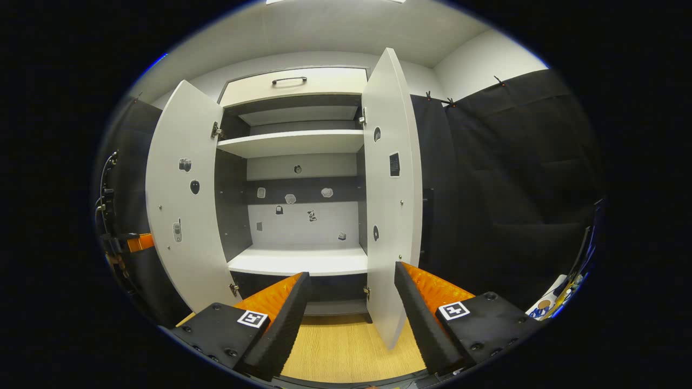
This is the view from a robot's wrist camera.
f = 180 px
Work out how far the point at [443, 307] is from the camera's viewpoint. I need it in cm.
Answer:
approximately 6 centimeters
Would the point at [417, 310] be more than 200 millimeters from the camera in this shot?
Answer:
nope
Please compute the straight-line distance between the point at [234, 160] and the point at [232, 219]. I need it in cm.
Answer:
approximately 24 centimeters
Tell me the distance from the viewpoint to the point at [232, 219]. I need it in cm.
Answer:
approximately 51 centimeters
